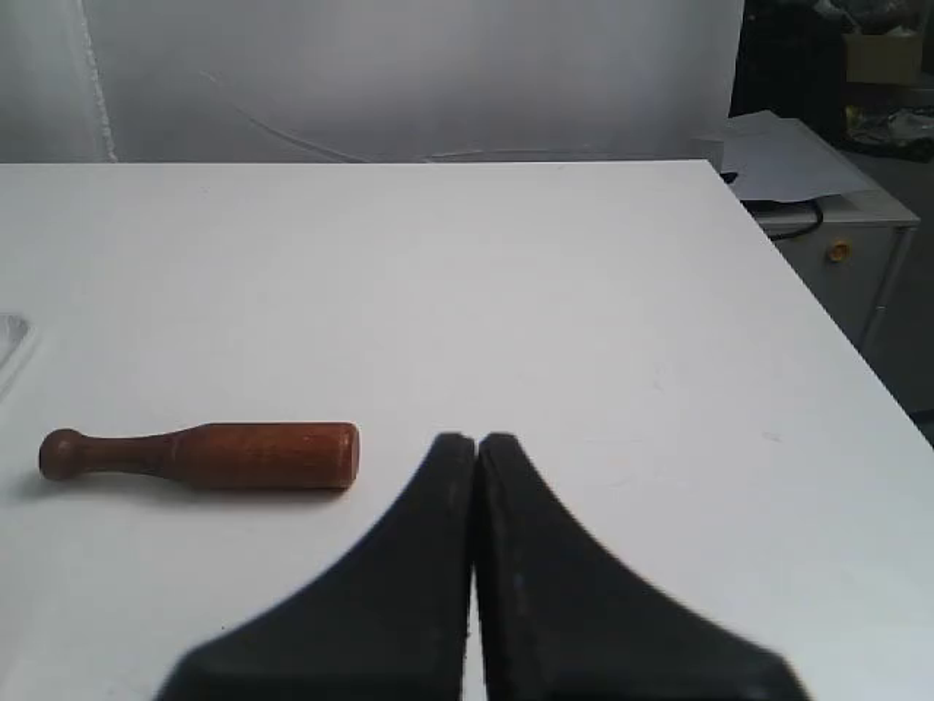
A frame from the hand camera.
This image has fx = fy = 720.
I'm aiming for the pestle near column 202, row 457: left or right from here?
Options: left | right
left
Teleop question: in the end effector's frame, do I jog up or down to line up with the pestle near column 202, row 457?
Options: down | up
down
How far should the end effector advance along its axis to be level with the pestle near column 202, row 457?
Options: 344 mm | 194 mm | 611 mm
194 mm
